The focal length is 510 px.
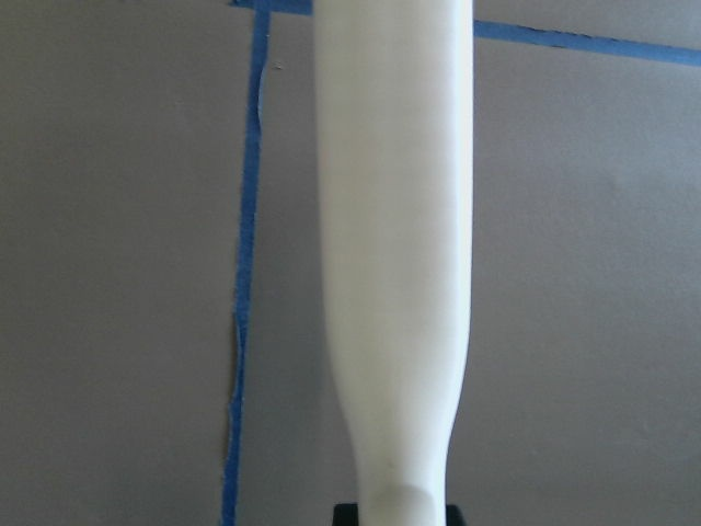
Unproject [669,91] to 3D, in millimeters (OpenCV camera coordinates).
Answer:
(219, -117, 348)

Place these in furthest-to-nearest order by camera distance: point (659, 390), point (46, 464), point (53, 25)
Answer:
point (659, 390)
point (46, 464)
point (53, 25)

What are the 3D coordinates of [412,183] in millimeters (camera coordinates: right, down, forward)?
(14, -18, 116)

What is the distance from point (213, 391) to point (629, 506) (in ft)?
1.115

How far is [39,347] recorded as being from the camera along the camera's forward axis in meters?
0.321

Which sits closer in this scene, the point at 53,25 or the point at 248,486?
the point at 53,25

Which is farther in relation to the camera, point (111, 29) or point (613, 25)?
point (613, 25)

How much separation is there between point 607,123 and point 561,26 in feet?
0.235

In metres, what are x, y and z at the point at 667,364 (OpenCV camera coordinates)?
(0.242, 0.079, 0.387)

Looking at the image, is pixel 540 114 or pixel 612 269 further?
pixel 612 269

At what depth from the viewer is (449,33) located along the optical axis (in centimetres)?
12.0

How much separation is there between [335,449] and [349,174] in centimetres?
28.7

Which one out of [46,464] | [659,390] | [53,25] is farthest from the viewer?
[659,390]

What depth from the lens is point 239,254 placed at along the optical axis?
327 millimetres

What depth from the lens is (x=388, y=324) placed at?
116 millimetres

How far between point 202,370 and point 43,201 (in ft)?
0.471

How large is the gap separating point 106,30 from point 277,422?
269mm

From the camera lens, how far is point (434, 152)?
0.117 meters

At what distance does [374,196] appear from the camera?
0.117 metres

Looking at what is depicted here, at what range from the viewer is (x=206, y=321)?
13.09 inches

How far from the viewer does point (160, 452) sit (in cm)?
34.4

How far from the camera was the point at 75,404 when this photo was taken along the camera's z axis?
330 mm

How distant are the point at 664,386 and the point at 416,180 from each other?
14.67 inches
